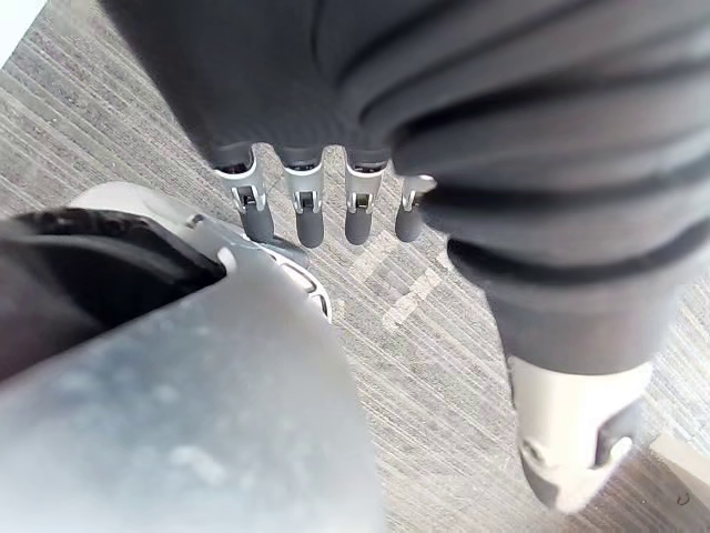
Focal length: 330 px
depth of the spot at pixel column 34, row 17 relative to the spot at pixel column 280, row 473, how much more
Round it. ~41 cm.
What's the difference between how far the spot at pixel column 466, row 295 is and how far the spot at pixel column 66, row 123 is from the camera? Round it. ~19 cm.
What distance separates the spot at pixel column 459, row 163 from the spot at pixel column 280, row 473? Round it. ~7 cm.
Please estimate how far the spot at pixel column 60, row 191 lies from the spot at pixel column 34, row 17. Round it. ~25 cm.
Depth estimate for the spot at pixel column 459, row 163, please. Round it. ~6 cm.
Find out if the spot at pixel column 60, row 191 is farther than 76 cm from the camera No.
